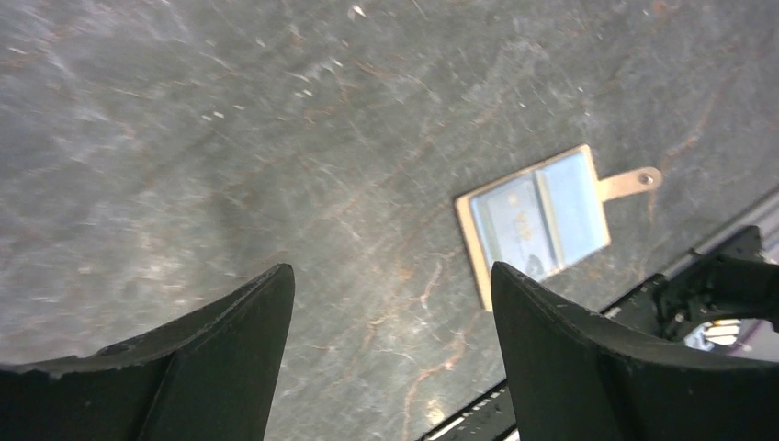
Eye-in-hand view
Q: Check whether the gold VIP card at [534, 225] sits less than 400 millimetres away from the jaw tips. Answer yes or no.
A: yes
